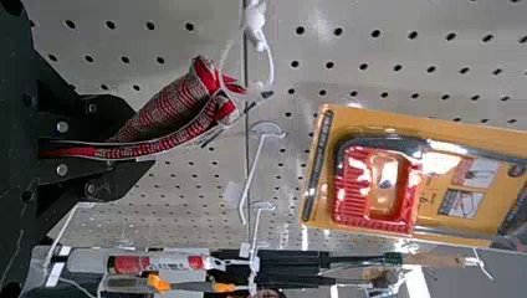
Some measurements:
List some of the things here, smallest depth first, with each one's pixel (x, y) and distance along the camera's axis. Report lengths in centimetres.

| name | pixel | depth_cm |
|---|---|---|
| white pegboard hook | [266, 129] | 28.1 |
| white pegboard hook | [261, 206] | 42.3 |

